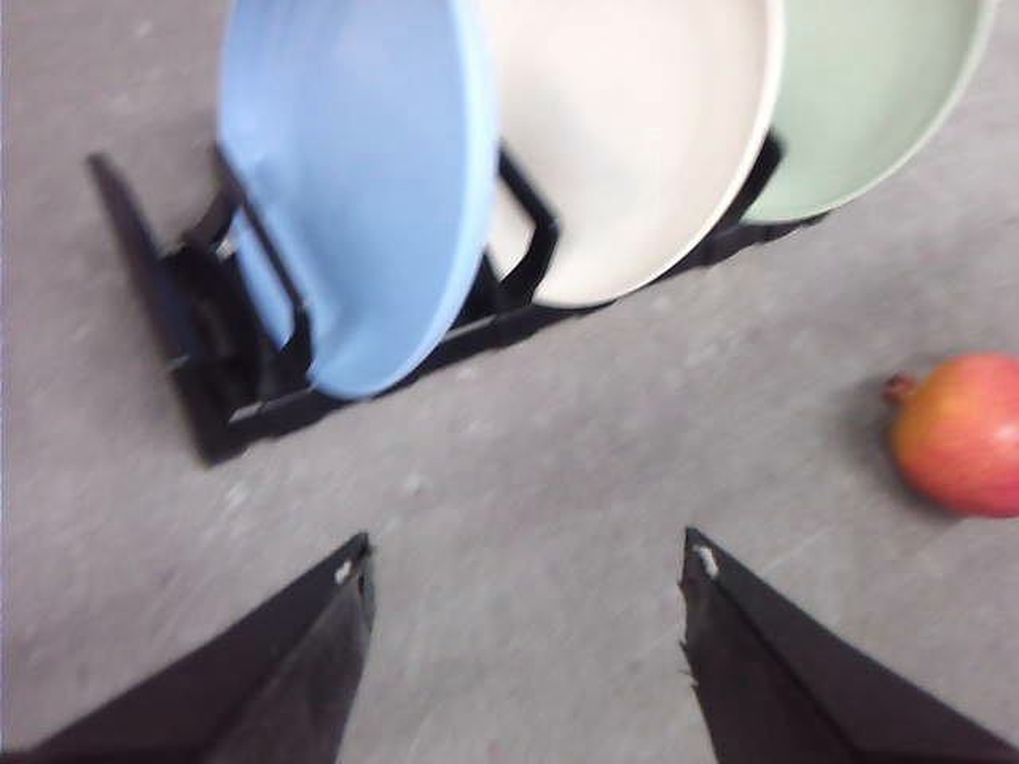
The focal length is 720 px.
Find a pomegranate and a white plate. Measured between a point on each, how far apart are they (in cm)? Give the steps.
Pomegranate: pixel (952, 438), depth ≈ 34.4 cm
White plate: pixel (639, 102), depth ≈ 35.9 cm
Difference in the image plane ≈ 22.0 cm
Depth difference = 35.9 - 34.4 = 1.5 cm
Total distance = √(difference in the image plane² + depth difference²) = √(22.0² + 1.5²) = 22.1 cm
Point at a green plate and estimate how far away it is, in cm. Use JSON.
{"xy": [876, 72], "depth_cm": 40.8}
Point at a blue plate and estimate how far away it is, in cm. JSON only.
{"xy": [359, 134], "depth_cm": 32.5}
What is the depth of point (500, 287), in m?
0.38
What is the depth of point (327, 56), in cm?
33.6
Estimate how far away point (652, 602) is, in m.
0.33
